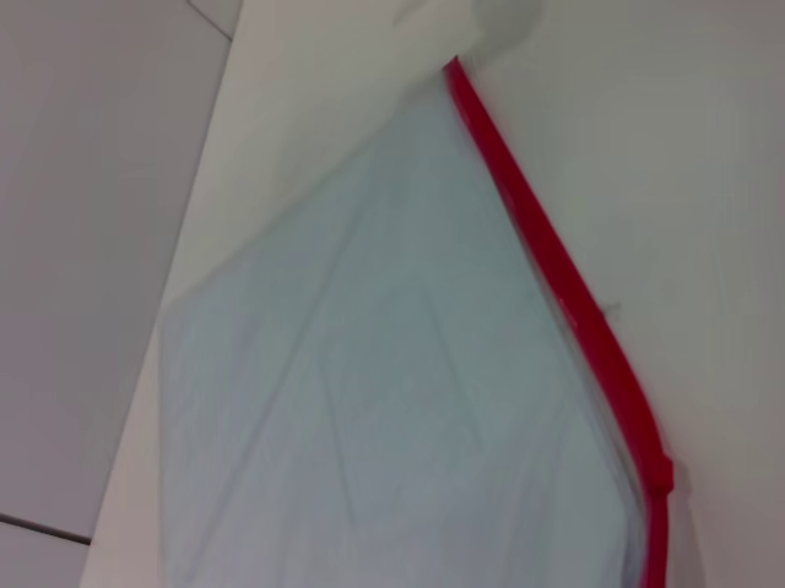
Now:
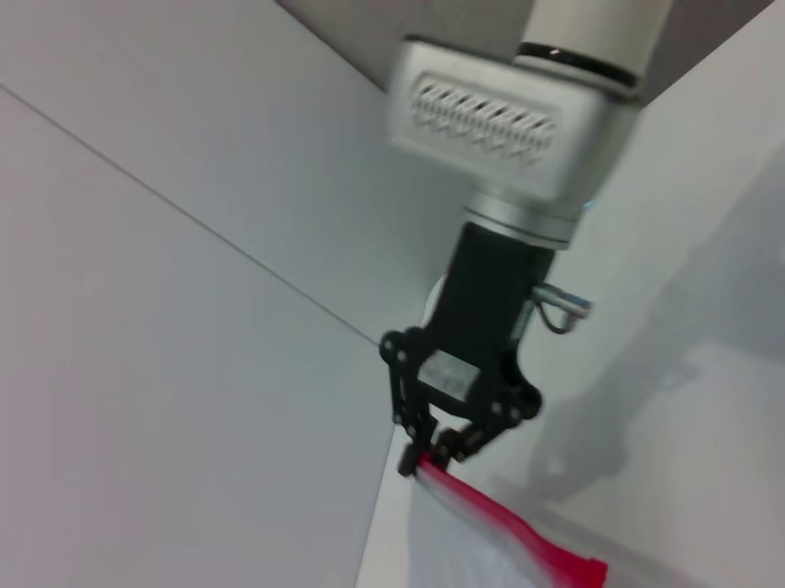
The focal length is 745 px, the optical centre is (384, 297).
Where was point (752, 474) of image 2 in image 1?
[672, 120]
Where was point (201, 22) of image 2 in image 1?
out of view
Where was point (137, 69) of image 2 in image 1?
out of view
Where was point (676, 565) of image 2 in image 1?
[563, 227]
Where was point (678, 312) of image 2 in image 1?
out of view
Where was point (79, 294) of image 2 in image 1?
out of view
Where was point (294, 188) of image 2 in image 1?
out of view
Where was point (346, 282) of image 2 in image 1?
out of view
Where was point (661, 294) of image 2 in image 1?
out of view
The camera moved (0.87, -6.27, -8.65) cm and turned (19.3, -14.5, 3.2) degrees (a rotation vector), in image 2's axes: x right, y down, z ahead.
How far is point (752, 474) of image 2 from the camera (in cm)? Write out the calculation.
Match in image 1: (672, 120)
Lens distortion: small
Corrected for the turn = (672, 120) rotated by (-19.3, 14.5, -3.2) degrees = (902, 346)
Shift in x = 902 - 752 = 150 px
Pixels from centre = 902 - 384 = 518 px
Depth = (focal length × move right - pixels from centre × move ahead) / shift = (745 × 0.87 - 518 × (-8.65)) / 150 = (648.15 - (-4480.7)) / 150 = 5128.85 / 150 = 34.2 cm
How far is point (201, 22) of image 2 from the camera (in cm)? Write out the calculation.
Match in image 1: out of view, so can't triangulate
Estimated depth ≈ 74.5 cm
